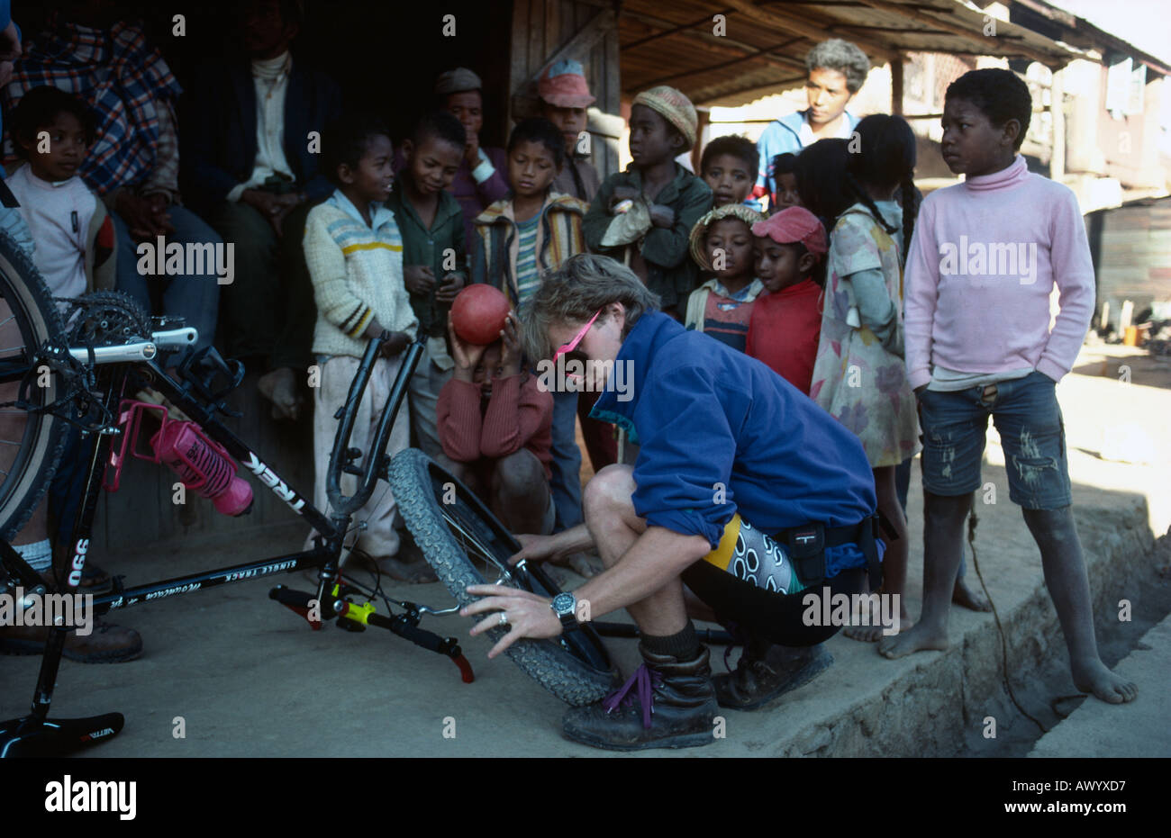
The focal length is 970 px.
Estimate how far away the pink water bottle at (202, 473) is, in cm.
261.7
